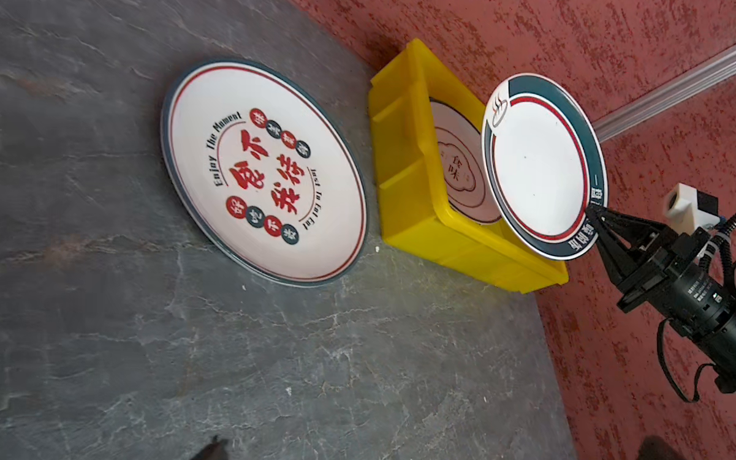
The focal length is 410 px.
the spot at pixel [204, 55] or the spot at pixel [611, 192] nearer to camera
Reply in plain English.

The spot at pixel [204, 55] sits closer.

Any idea how far the spot at pixel [204, 55] is from the spot at pixel [72, 124]? Reply in plain English.

Around 13.7 cm, point to point.

How far away does the spot at pixel [389, 22] sit from the point where this was shot? Reply in plain English.

Its depth is about 58.9 cm.

Work out how far the spot at pixel [72, 124] is from the camera's viewpoint. Reply in plain English.

29.2 cm from the camera.

At what distance from the camera does the spot at pixel [398, 356] appear? Reply in plain English.

42.5 cm.

I'd like to know the distance between the spot at pixel [389, 22] and the spot at pixel [648, 339]. Reply in plain English.

~66.7 cm

